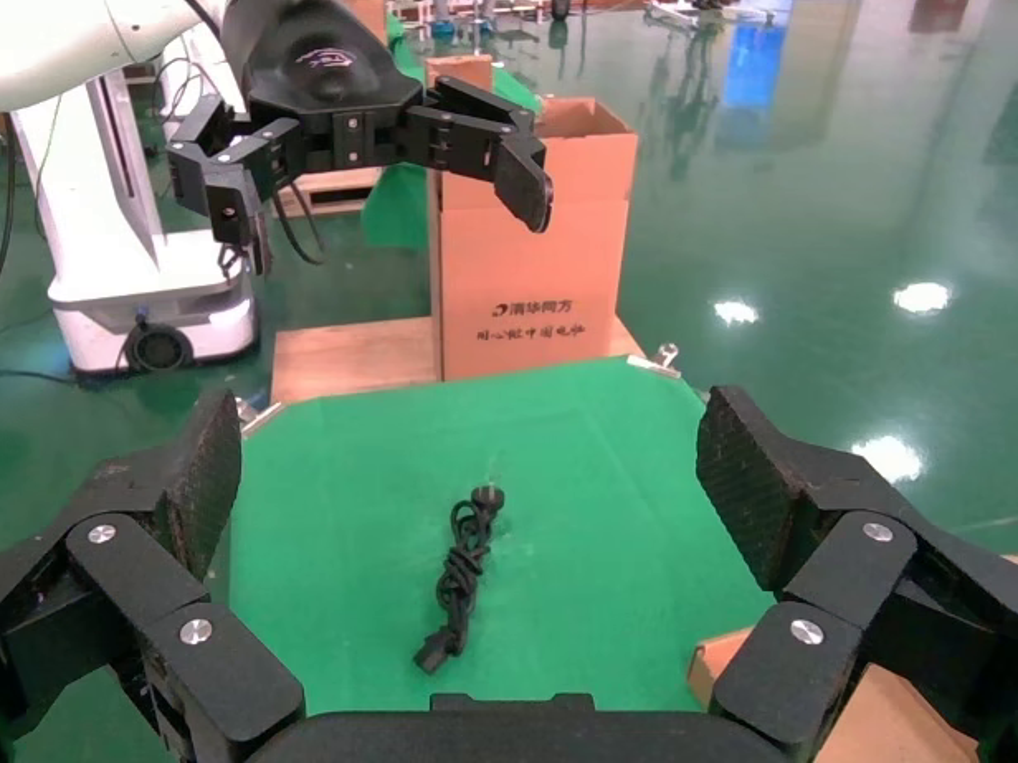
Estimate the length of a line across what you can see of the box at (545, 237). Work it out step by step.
Real size ≈ 37.4 cm
Endpoints: (432, 242), (623, 235)
Size in the image = √((623 − 432)² + (242 − 235)²) = 191 px
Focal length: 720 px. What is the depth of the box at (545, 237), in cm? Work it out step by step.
Depth = focal length × real size ÷ size in the image = 720 × 37.4 ÷ 191 = 141.0 cm
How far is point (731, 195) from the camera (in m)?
2.478
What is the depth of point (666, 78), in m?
3.722
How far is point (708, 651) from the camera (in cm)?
56.2
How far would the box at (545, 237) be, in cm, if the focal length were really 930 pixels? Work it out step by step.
Depth = focal length × real size ÷ size in the image = 930 × 37.4 ÷ 191 = 182.1 cm
